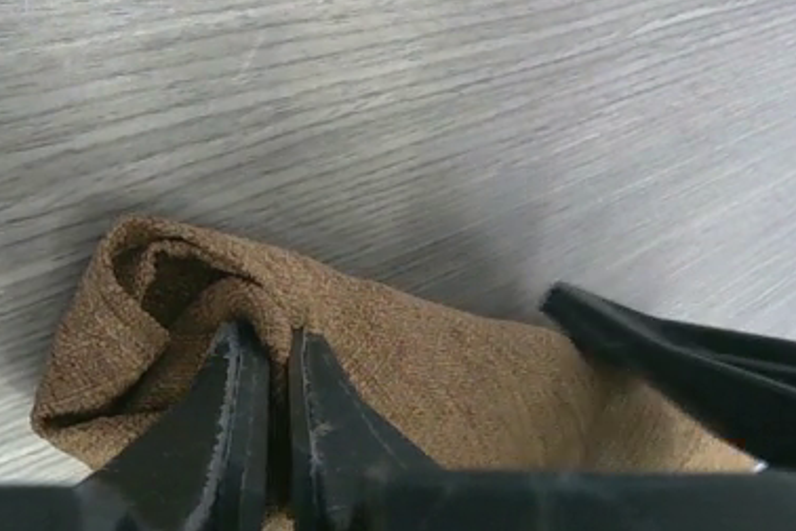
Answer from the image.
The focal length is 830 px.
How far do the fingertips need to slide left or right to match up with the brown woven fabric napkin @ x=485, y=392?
0.047m right
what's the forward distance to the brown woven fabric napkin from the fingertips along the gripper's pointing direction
about 0.011m
